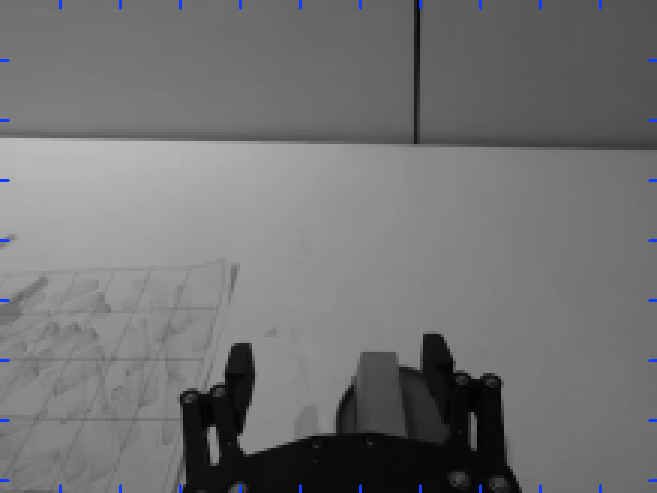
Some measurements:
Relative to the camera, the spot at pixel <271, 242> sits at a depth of 31.8 cm.
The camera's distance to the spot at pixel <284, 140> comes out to 42.4 cm.
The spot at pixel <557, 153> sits 34.9 cm from the camera.
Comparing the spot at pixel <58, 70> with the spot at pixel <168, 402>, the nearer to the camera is the spot at pixel <168, 402>.
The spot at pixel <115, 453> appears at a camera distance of 22.6 cm.
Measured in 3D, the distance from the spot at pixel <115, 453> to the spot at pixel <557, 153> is 39.6 cm.
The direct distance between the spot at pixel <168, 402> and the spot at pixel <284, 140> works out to 27.9 cm.
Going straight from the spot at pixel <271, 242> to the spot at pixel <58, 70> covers 31.8 cm.
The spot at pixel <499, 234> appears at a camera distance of 29.8 cm.
